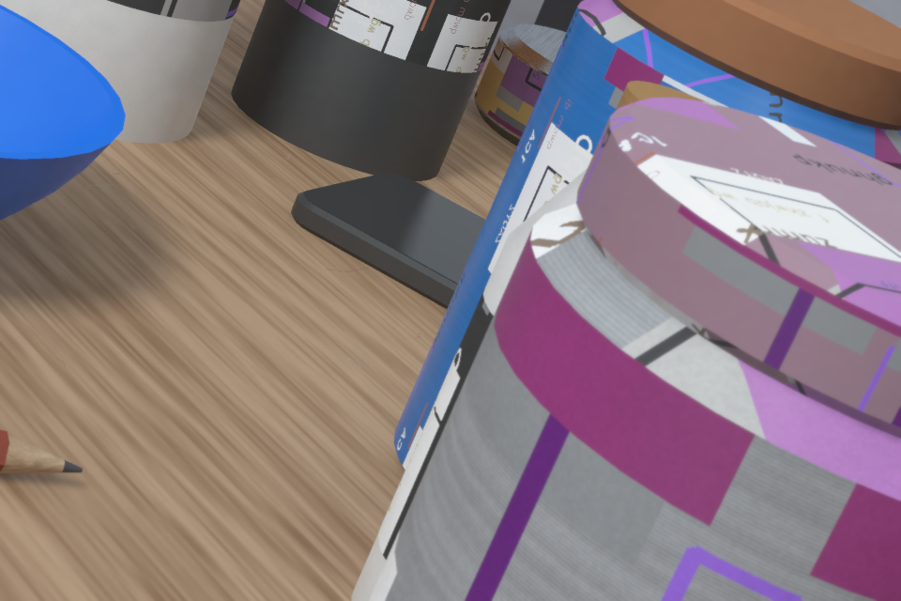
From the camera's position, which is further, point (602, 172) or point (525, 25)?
point (525, 25)

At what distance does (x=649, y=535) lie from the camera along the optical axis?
24.9 centimetres

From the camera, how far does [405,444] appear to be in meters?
0.472

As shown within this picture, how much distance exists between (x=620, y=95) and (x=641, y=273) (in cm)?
17.8

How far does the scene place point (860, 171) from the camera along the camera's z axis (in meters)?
0.298

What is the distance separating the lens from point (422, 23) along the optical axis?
2.195ft

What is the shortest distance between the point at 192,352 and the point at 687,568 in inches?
10.51

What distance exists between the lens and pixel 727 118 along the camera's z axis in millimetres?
295

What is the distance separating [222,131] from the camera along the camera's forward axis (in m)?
0.666

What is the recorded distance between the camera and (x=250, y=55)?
69.8cm

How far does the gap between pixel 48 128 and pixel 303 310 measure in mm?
82

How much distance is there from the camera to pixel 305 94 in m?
0.679

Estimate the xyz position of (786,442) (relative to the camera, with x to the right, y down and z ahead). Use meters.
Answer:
(0.038, 0.016, 0.241)

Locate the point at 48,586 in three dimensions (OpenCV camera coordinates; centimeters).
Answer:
(-7.2, 5.1, 37.7)

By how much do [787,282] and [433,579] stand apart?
0.214 feet

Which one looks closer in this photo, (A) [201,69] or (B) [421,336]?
(B) [421,336]

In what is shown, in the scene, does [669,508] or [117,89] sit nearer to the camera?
[669,508]

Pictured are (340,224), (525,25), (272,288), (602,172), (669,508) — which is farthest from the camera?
(525,25)

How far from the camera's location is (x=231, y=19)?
63.7cm

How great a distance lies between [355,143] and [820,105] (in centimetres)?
28.2

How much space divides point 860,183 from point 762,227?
0.050 m

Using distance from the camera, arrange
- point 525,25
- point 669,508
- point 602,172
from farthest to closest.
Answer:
point 525,25 > point 602,172 > point 669,508

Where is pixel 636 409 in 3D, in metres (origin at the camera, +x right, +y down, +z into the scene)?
(0.022, 0.013, 0.249)
